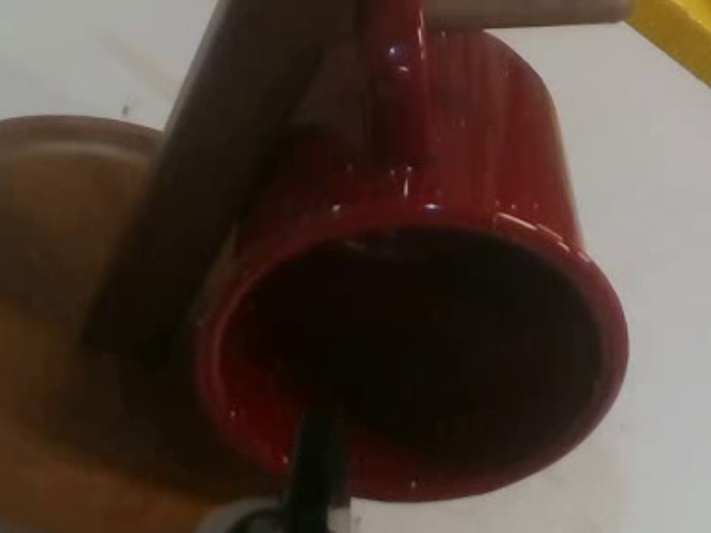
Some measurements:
**Question:** The spot at (x=658, y=526) and the spot at (x=660, y=184): how much farther off is the second one? Report lengths in metres.
**Answer:** 0.132 meters

**Question:** Which is the far one, the spot at (x=211, y=97) or the spot at (x=133, y=61)?
**Answer:** The spot at (x=133, y=61)

**Question:** camera to the spot at (x=342, y=103) distance pls
Report lengths in metres.
**Answer:** 0.258 meters

**Question:** Need depth of the spot at (x=556, y=450) from the camera. Report lengths in metres.
**Answer:** 0.280 meters

**Question:** distance from camera to the spot at (x=495, y=372)? Report lengths in metres.
**Answer:** 0.309 meters

